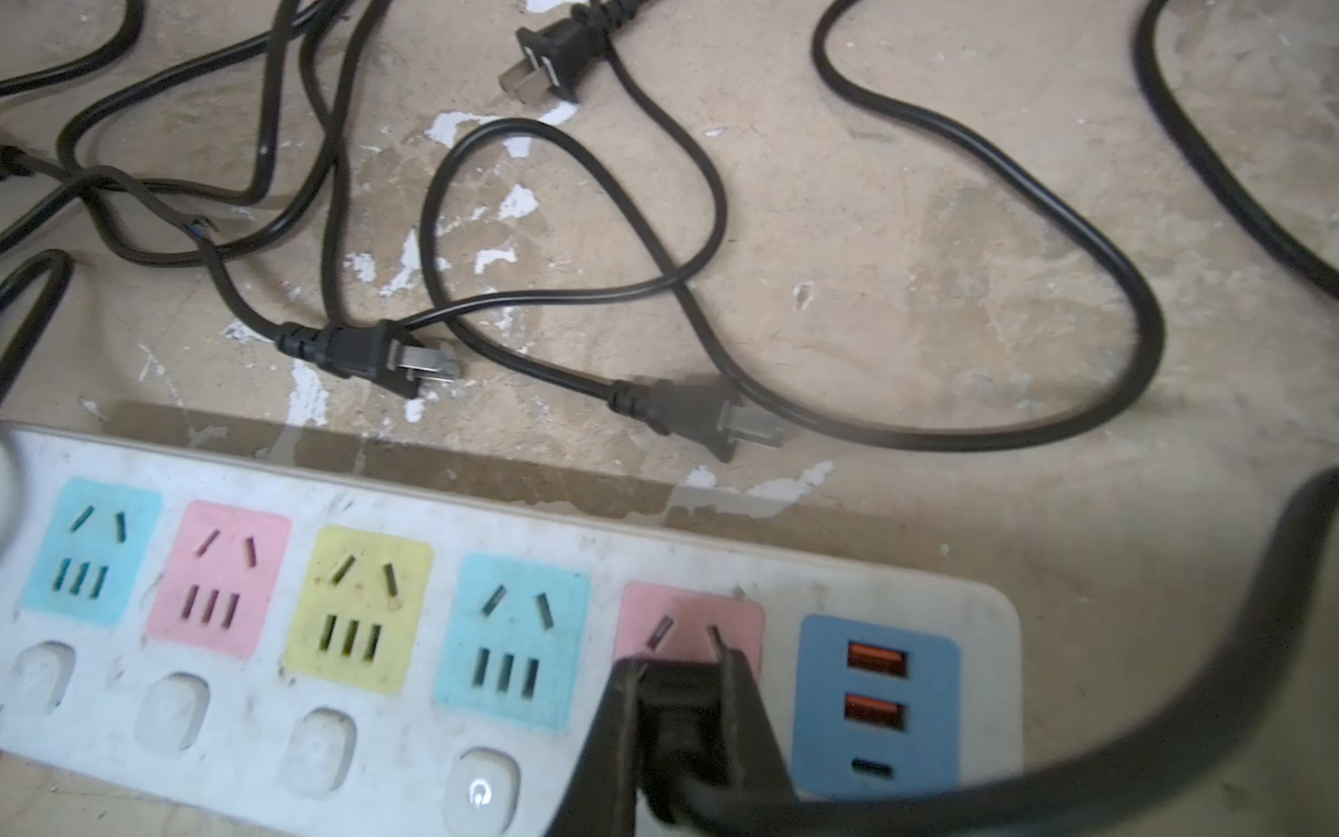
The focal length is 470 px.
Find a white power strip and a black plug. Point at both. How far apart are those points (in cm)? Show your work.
White power strip: pixel (309, 727), depth ≈ 11.3 cm
Black plug: pixel (379, 353), depth ≈ 13.9 cm
Offset in the image plane ≈ 8.8 cm
Depth offset = 13.9 − 11.3 = 2.6 cm
Distance = √(offset in the image plane² + depth offset²) = √(8.8² + 2.6²) = 9.2 cm
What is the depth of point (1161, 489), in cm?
13.3
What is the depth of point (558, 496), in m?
0.151
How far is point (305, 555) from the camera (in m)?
0.124
